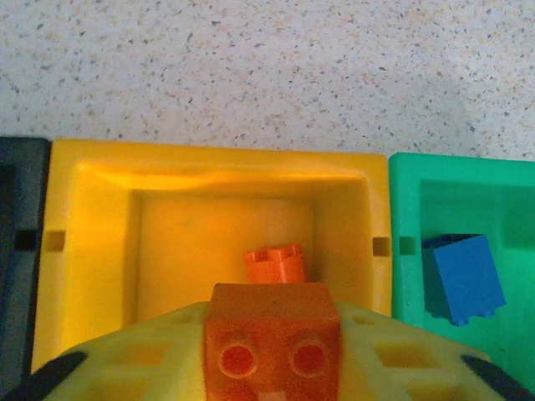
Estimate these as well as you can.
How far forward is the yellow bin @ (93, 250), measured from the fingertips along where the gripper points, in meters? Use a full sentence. Only counting the approach direction, the yellow bin @ (93, 250) is forward of the fingertip plane by 0.031m.
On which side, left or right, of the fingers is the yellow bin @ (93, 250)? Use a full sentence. To bring the tool in line with the yellow bin @ (93, 250), nudge it left.
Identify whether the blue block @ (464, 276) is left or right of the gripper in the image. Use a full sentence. Relative to the end effector, the blue block @ (464, 276) falls on the right.
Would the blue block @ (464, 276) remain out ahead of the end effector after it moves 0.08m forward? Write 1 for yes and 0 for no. 0
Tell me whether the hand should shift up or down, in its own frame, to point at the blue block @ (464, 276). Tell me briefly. Move down.
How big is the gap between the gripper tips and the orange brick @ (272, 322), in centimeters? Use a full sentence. The distance from the fingertips to the orange brick @ (272, 322) is 2.0cm.
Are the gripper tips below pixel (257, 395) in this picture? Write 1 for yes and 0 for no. 0.
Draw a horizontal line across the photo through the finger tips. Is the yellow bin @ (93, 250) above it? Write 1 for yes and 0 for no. 1.
